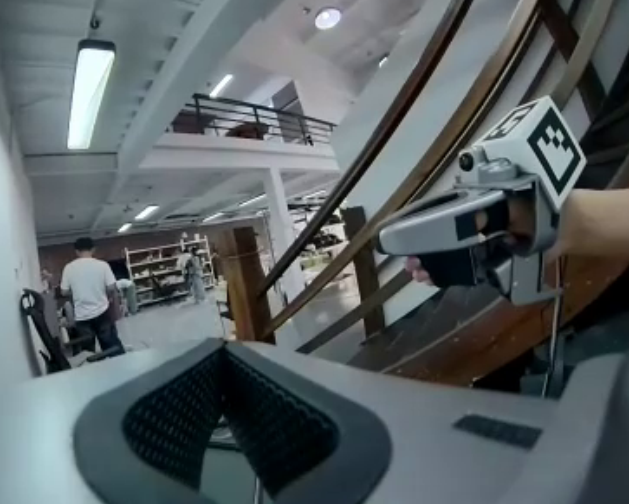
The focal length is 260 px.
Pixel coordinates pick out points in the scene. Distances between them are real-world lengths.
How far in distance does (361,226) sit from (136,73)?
234.7 cm

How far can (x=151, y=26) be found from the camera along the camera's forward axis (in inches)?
39.76

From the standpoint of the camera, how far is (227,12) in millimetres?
976

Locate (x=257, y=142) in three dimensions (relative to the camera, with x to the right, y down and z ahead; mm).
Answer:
(-890, -1842, 4098)

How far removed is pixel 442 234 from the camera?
199mm

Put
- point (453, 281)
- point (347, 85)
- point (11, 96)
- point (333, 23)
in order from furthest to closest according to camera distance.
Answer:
1. point (347, 85)
2. point (333, 23)
3. point (11, 96)
4. point (453, 281)

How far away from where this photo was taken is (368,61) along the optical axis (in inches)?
276.01

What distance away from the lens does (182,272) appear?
591.7cm

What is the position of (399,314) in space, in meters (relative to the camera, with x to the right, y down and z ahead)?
(0.803, 0.581, 2.554)

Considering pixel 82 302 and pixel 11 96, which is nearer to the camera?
pixel 11 96

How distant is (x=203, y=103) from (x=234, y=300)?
421.4cm

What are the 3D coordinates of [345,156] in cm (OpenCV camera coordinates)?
(33.4, -91.6, 253.4)

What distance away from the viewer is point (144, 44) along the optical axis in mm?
1120

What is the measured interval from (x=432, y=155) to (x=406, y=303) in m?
1.929

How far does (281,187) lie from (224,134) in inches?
55.77

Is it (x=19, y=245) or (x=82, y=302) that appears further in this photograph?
(x=82, y=302)

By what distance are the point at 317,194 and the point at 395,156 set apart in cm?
421.4

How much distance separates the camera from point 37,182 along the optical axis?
2.215 m

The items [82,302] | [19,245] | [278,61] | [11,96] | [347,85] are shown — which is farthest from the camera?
[347,85]

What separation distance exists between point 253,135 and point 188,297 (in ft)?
13.840

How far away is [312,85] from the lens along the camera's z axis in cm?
634.7

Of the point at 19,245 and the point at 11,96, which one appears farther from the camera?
the point at 19,245

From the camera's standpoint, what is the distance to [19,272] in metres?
1.142
